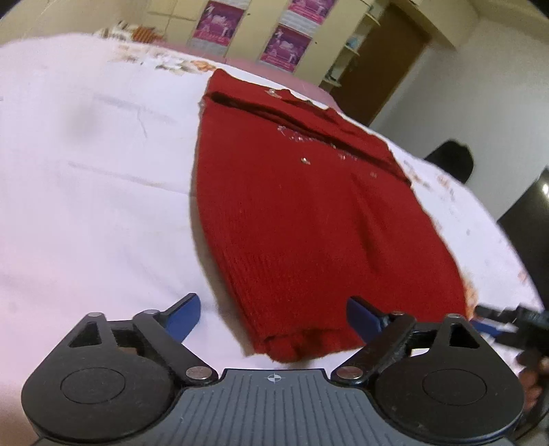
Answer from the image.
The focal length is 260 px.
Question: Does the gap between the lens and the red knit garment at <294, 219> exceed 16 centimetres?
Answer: Yep.

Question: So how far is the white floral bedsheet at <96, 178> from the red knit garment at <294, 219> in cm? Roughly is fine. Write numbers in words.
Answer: Seventeen centimetres.

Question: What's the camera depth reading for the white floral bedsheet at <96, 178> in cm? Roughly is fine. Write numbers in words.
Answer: Sixteen centimetres.

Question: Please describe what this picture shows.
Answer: A black gripper with two fingers is positioned over a piece of red fabric spread on a white surface, with a second dark gripper partly visible at the right edge.

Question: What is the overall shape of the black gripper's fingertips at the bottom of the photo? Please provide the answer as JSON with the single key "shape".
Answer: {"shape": "rounded"}

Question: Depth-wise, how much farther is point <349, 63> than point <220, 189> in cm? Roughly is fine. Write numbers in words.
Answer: Two hundred forty-four centimetres.

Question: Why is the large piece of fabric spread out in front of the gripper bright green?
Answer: The large piece of fabric is red, not green.

